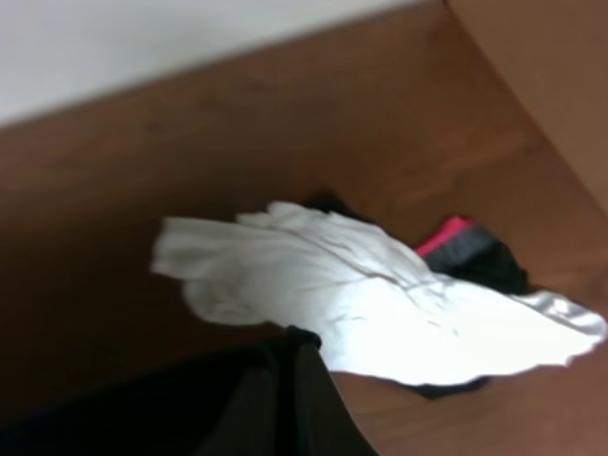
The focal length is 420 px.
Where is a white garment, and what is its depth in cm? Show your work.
Position in the image: (302, 266)
Edge pixels: (164, 226), (535, 366)
Apparent span = √((535 - 164)² + (366 - 226)²) = 397 px
Actual span ≈ 49.8 cm
Depth = focal length × actual span / apparent span = 420 × 49.8 / 397 = 52.7 cm
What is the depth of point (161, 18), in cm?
58.4
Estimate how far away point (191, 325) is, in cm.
52.3
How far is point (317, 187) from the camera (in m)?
0.596
